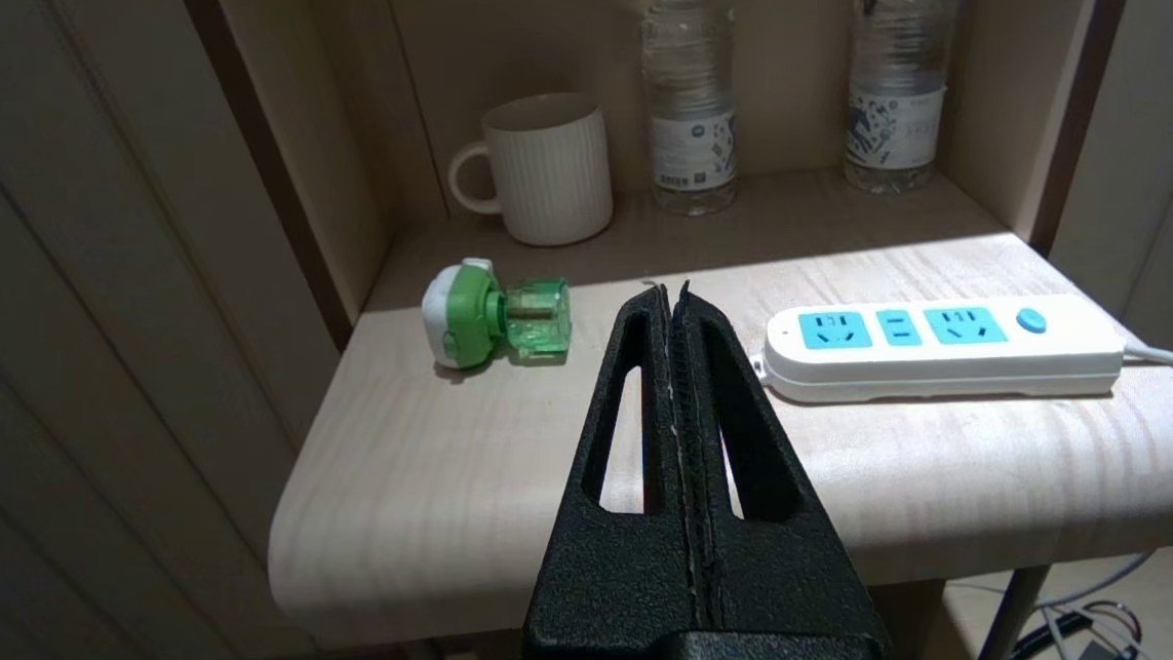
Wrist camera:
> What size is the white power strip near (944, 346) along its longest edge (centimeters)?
17.9 cm end to end.
